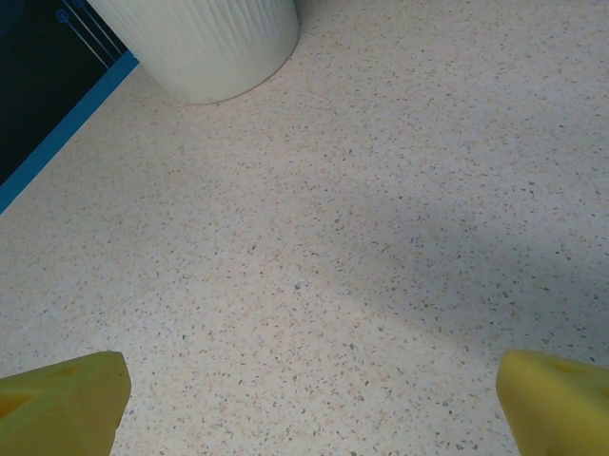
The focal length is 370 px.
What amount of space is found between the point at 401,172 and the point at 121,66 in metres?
0.540

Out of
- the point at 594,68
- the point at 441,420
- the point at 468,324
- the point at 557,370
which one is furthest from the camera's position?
the point at 594,68

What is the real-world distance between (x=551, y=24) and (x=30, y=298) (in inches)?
25.65

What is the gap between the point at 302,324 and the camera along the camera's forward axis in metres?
0.314

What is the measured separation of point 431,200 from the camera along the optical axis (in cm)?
33.6

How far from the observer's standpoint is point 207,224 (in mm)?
396

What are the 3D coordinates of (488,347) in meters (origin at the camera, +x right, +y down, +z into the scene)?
(0.132, 0.083, 0.266)

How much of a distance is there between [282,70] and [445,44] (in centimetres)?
20.3

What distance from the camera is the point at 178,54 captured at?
42.5 centimetres

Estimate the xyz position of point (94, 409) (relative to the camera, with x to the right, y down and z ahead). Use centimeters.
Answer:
(-4.6, 3.9, 8.0)

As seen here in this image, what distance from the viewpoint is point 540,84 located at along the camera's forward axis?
36.4cm

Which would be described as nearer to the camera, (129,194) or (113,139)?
(129,194)

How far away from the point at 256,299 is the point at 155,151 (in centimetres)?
26.7

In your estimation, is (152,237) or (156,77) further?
(156,77)

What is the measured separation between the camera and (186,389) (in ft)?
1.030

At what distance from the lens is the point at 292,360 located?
30.1 cm

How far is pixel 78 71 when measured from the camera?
0.612 meters

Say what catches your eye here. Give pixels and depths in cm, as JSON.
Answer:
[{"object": "table", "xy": [380, 191], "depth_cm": 35.6}]
